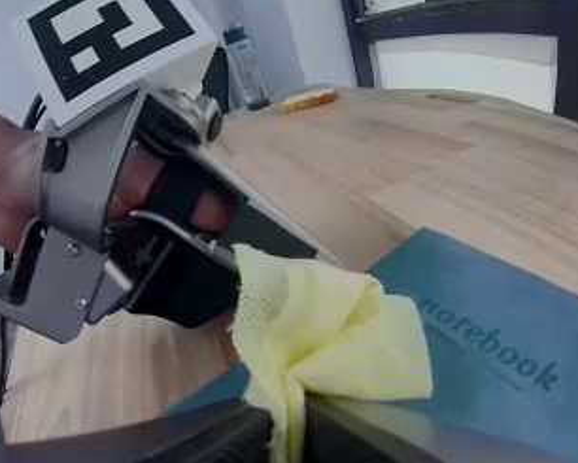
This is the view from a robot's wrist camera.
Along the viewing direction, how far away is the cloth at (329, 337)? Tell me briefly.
Roughly 10.4cm.

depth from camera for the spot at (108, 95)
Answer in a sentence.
The depth is 8.0cm.

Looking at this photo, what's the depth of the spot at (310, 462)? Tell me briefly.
Somewhere near 8.6cm.

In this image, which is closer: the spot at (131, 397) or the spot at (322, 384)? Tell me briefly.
The spot at (322, 384), I think.

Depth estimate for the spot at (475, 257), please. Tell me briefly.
Roughly 14.1cm from the viewpoint.

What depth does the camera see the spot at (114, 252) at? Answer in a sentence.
It's roughly 11.1cm from the lens.

